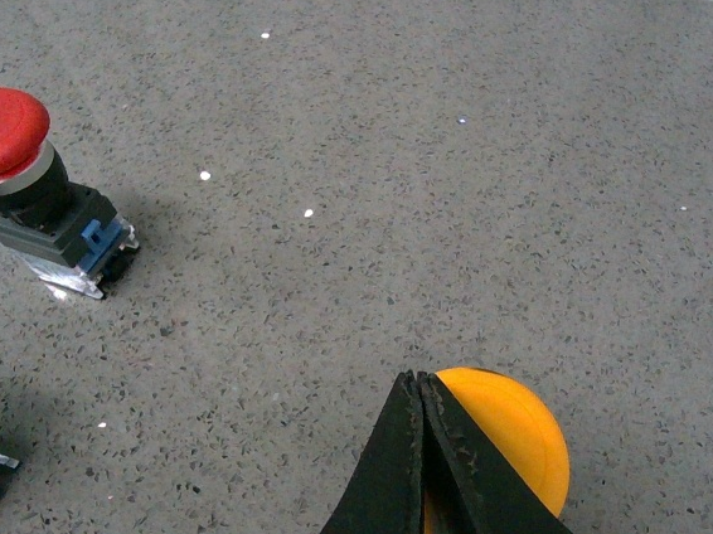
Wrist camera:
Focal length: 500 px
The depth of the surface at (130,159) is 24.6 cm.
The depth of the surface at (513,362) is 19.3 cm.
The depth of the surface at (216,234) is 22.2 cm.
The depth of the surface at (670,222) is 23.0 cm.
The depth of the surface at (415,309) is 20.4 cm.
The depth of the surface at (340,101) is 27.0 cm.
